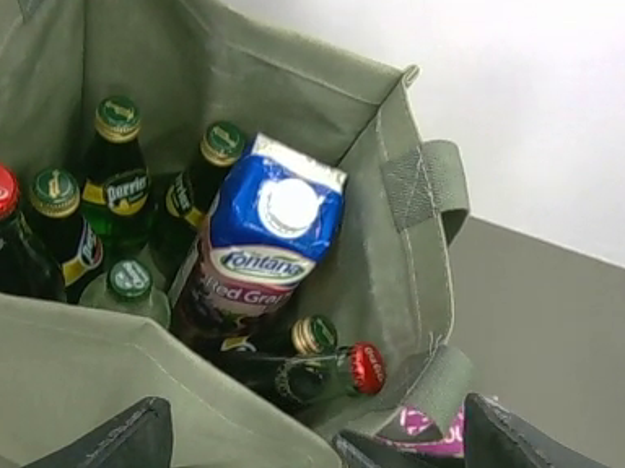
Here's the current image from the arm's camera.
> in the photo, does the bag near 95,18 have to go down or up to get to the green cap near 54,189?
down
> Given a 5cm finger opening, is the green cap near 54,189 too wide? Return a boolean.
False
